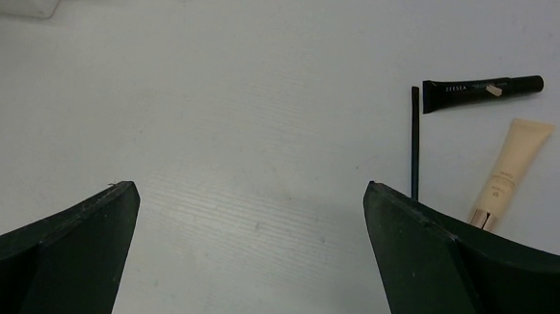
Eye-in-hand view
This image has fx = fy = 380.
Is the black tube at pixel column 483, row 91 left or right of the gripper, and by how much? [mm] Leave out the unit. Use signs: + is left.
-197
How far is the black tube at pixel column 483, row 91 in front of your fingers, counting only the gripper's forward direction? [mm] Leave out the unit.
156
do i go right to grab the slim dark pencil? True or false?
True
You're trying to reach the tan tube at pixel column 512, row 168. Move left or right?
right
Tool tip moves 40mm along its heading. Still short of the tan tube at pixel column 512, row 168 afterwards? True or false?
True
